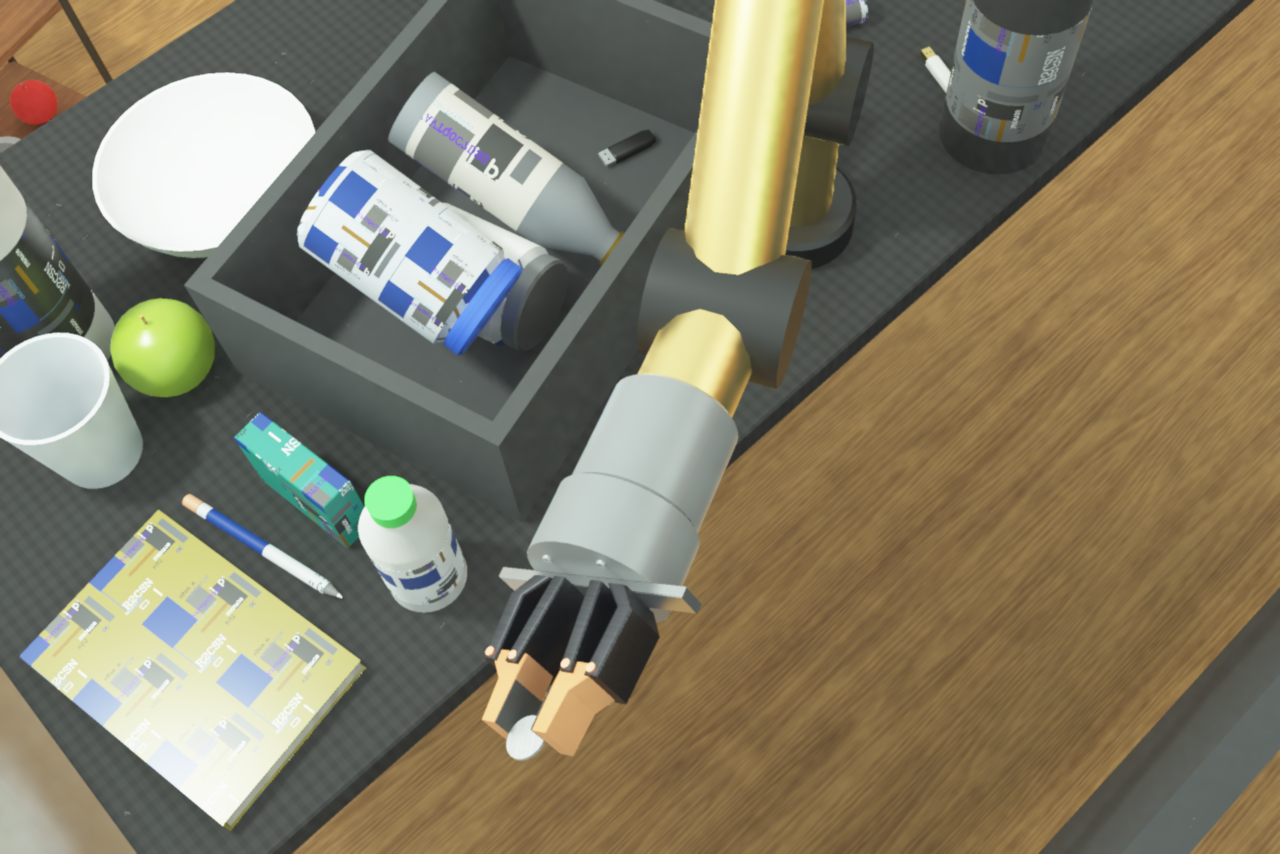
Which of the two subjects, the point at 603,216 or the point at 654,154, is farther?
the point at 654,154

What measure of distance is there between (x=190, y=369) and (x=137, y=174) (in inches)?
8.38

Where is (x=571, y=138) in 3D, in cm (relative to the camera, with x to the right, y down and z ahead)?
(-5.7, -24.0, 112.8)

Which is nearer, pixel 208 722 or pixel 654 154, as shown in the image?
pixel 208 722

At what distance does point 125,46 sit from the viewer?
217.4cm

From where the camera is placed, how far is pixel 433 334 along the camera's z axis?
91.3 centimetres

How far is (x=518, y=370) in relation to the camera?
102.5 cm

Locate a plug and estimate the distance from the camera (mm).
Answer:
(627, 147), 1108 mm

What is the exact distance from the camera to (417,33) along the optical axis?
1034mm

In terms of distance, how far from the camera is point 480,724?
1.624 meters

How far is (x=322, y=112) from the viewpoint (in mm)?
1159

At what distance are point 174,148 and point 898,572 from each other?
99.5 centimetres

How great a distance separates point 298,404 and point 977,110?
56.5 cm

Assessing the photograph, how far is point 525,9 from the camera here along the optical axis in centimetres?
110.9

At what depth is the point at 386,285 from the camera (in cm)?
89.9

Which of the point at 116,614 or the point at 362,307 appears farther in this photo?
the point at 362,307

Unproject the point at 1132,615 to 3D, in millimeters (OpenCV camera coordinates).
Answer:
(599, 229, 1647)

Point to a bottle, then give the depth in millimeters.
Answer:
[502,170], 978 millimeters

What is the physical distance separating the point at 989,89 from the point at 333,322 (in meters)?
0.530
